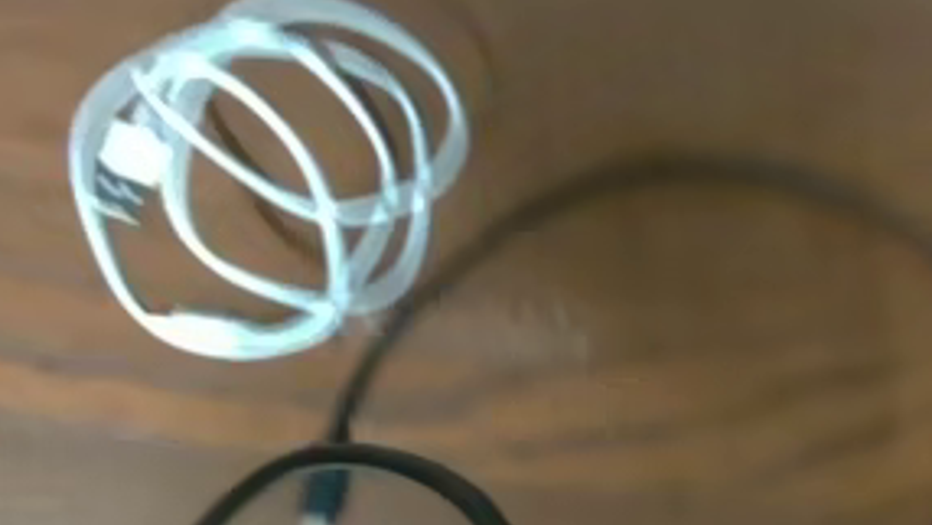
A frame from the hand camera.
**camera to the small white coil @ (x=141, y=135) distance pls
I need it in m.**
It's 0.318 meters away.

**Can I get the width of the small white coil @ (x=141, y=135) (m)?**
It's about 0.122 meters across.

